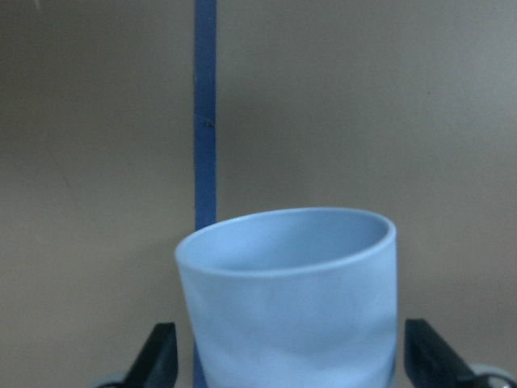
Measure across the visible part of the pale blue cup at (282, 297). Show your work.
Real size ≈ 9.4 cm
Edges: (185, 297), (397, 297)
Size in the image = 397 - 185 = 212 px
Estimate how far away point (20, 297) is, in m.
0.181
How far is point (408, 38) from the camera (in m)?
0.185
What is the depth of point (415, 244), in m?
0.192
